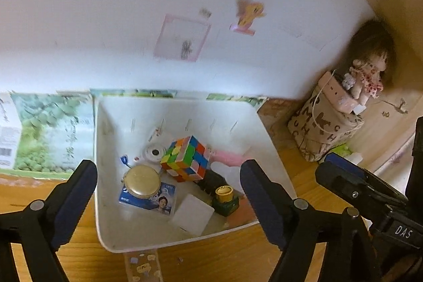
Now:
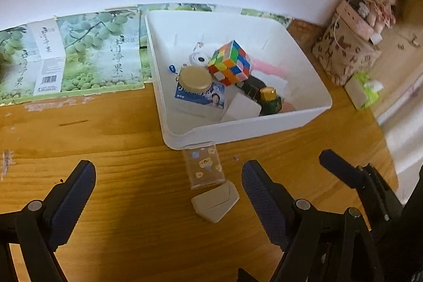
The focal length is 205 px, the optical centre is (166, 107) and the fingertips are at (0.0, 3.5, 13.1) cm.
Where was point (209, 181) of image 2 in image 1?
out of view
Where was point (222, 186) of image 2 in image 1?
out of view
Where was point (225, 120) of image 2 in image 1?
[168, 228]
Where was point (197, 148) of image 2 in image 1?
[137, 254]
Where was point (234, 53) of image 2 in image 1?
[190, 152]
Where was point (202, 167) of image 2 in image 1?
[140, 272]
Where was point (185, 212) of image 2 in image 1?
out of view
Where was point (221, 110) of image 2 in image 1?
[167, 215]
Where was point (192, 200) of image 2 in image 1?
out of view
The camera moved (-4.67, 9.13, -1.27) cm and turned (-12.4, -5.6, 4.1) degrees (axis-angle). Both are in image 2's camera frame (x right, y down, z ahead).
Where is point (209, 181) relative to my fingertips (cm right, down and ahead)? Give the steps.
Match in image 1: out of view, so can't triangulate
Depth by eye ≈ 25.3 cm
Right of the camera ≈ 5.7 cm
Down from the camera ≈ 9.8 cm
From the fingertips = (right, down, depth) - fingertips = (5.7, 9.8, 25.3) - (0.0, 3.5, 13.1) = (5.7, 6.3, 12.2) cm
Would closing now pinch that exact spot? no
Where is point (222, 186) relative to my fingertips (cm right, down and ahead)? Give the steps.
Match in image 1: out of view, so can't triangulate
Depth by eye ≈ 25.2 cm
Right of the camera ≈ 7.6 cm
Down from the camera ≈ 10.7 cm
From the fingertips = (right, down, depth) - fingertips = (7.6, 10.7, 25.2) - (0.0, 3.5, 13.1) = (7.6, 7.2, 12.1) cm
Would closing now pinch that exact spot? no
